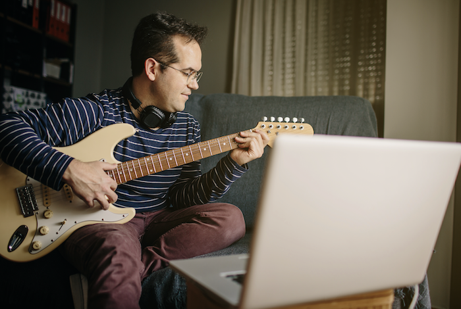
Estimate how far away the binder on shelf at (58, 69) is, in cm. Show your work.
Edge pixels: (42, 70), (73, 70)
Physical size: about 29.0 cm
Apparent size = 73 - 42 = 31 px
Focal length: about 310 px
Distance = focal length * physical size / apparent size = 310 * 29.0 / 31 = 290.0 cm
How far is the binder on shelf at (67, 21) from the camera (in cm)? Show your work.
Edge pixels: (68, 5), (66, 41)
Physical size: about 33.9 cm
Apparent size = sqrt((68 - 66)^2 + (41 - 5)^2) = 36 px
Distance = focal length * physical size / apparent size = 310 * 33.9 / 36 = 291.9 cm
